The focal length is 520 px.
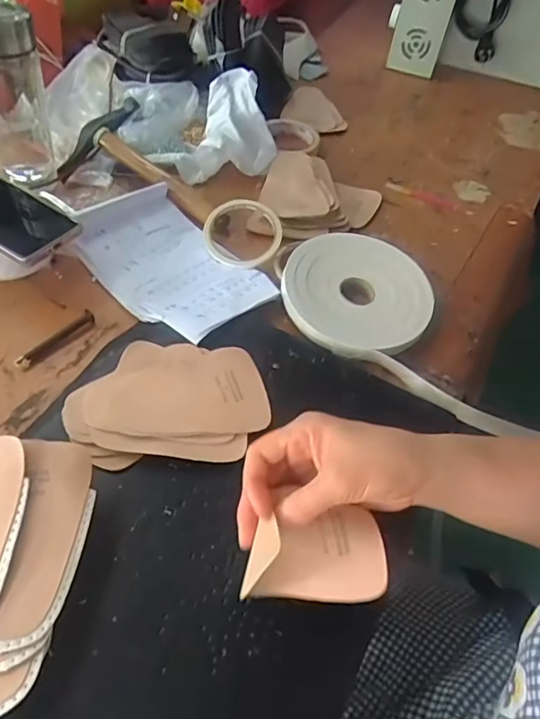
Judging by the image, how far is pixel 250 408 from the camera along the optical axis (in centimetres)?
44.7

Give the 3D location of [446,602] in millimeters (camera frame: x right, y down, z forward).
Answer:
(174, 240, 514)

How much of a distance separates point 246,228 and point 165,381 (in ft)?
0.859

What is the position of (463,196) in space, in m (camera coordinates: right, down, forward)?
(0.270, -0.227, 0.726)

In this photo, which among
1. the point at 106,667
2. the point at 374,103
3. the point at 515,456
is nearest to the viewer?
the point at 106,667

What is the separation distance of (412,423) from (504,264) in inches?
11.39

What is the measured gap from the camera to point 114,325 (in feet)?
1.758

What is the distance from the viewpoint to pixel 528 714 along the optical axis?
25.7cm

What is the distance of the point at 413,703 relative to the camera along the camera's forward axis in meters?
0.436

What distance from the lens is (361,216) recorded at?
2.231 feet

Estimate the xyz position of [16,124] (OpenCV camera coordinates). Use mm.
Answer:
(-287, -266, 589)

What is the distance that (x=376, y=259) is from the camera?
591 millimetres

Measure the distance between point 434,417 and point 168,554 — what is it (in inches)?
10.29

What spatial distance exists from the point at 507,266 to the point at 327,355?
295 millimetres

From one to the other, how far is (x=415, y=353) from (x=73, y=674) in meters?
0.394

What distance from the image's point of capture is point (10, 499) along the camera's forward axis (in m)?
0.351

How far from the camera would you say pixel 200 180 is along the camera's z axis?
0.684 meters

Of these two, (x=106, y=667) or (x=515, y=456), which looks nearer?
(x=106, y=667)

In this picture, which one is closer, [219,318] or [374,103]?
[219,318]

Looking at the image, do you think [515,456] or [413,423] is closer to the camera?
[515,456]

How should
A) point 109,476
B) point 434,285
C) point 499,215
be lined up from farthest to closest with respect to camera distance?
point 499,215
point 434,285
point 109,476

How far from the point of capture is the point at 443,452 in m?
0.355

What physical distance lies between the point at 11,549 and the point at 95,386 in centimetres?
14.8
